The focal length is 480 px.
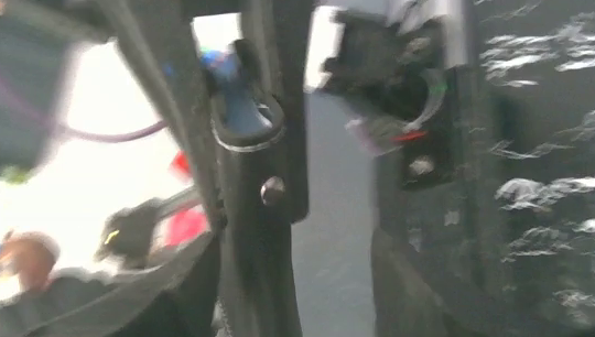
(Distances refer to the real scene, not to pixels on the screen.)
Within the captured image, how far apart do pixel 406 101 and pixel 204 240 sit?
403 millimetres

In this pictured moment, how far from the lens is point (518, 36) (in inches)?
17.13

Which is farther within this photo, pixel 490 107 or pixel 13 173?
pixel 13 173

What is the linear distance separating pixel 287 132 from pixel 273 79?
15 mm

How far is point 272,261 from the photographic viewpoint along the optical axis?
14.9cm

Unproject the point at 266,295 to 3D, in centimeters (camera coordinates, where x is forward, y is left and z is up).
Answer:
(15.2, 1.0, -4.1)

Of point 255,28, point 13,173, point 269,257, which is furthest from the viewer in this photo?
point 13,173

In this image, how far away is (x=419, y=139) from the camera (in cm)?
49.9

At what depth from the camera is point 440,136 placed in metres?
0.479

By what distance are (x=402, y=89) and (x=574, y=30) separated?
162 mm

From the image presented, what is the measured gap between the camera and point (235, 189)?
0.135 metres

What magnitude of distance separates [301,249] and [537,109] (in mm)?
324

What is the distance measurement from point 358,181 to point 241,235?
0.422 meters

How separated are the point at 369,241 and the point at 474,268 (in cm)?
13.0

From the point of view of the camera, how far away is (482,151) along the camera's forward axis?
43.7 cm

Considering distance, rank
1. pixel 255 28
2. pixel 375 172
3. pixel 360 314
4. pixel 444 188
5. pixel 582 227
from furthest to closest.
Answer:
pixel 375 172, pixel 360 314, pixel 444 188, pixel 582 227, pixel 255 28

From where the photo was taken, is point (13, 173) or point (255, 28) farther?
point (13, 173)

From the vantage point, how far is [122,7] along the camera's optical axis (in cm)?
11.6

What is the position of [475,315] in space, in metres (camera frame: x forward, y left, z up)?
(0.078, -0.029, -0.024)

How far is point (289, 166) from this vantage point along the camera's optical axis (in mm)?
140

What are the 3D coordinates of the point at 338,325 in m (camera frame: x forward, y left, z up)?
(0.523, -0.046, -0.173)

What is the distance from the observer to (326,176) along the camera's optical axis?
1.979 feet
